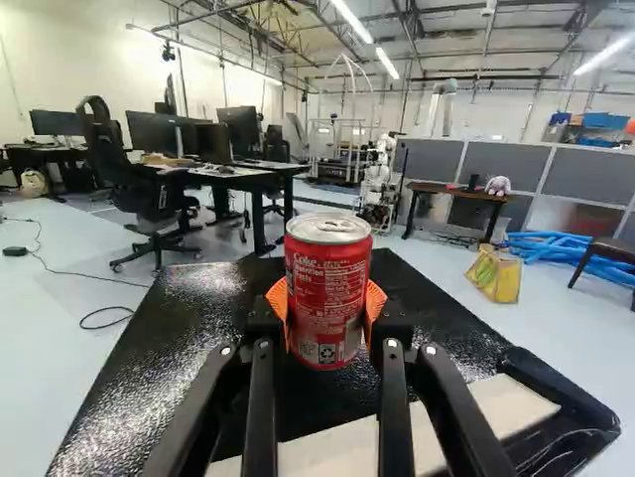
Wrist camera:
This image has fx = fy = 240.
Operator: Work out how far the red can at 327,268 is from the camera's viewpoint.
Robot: approx. 0.4 feet
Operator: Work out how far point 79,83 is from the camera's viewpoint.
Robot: approx. 12.5 feet
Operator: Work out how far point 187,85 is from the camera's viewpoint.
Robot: approx. 17.4 feet
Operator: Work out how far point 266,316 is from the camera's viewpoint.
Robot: approx. 0.5 feet
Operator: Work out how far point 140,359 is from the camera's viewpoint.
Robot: approx. 0.9 feet
